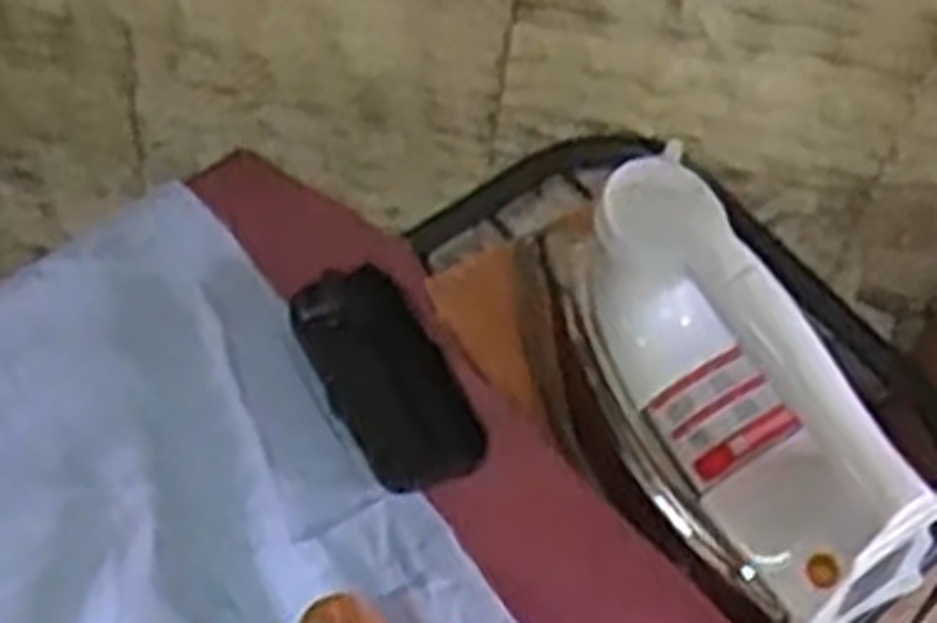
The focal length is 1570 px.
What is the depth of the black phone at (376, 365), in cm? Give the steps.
Opposite edges: (328, 272), (446, 482)
True size parallel to the image plane ≈ 10.7 cm
Apparent size = √((446 − 328)² + (482 − 272)²) = 241 px
Depth = focal length × true size ÷ apparent size = 1570 × 10.7 ÷ 241 = 69.7 cm
